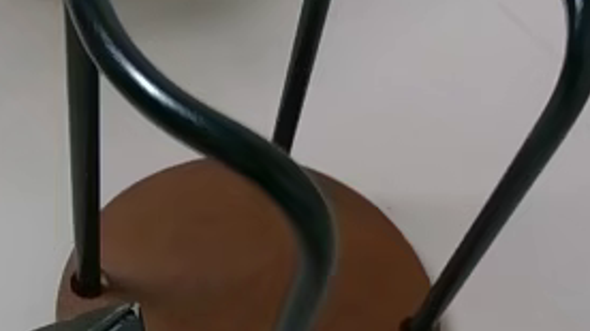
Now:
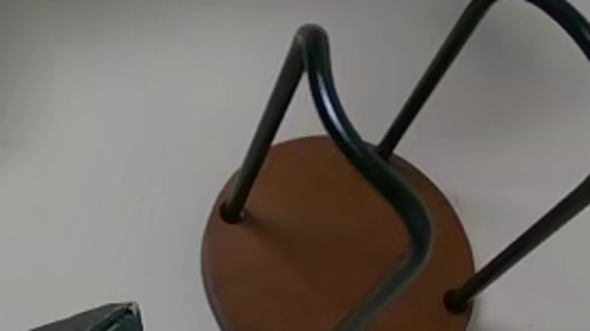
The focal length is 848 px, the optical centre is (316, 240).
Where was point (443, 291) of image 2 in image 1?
[397, 322]
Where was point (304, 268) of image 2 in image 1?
out of view
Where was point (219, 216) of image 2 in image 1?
[71, 292]
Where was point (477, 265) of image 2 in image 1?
[433, 277]
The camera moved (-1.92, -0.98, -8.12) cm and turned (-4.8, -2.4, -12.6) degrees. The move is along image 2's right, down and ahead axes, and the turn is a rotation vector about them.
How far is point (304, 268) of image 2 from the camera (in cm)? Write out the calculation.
Match in image 1: out of view, so can't triangulate
Estimated depth ≈ 30.9 cm
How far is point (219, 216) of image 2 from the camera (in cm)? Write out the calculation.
Match in image 1: (71, 292)
Lens distortion: small
With the camera's turn undone = (71, 292) rotated by (4.8, 2.4, 12.6) degrees = (111, 171)
Shift in x = 111 - 219 = -108 px
Pixels from centre = 111 - 316 = -205 px
Depth = (focal length · move right - pixels from centre · move ahead) / shift = (848 · (-1.92) - (-205) · (-8.12)) / (-108) = (-1628.16 - 1664.6) / (-108) = -3292.76 / (-108) = 30.5 cm
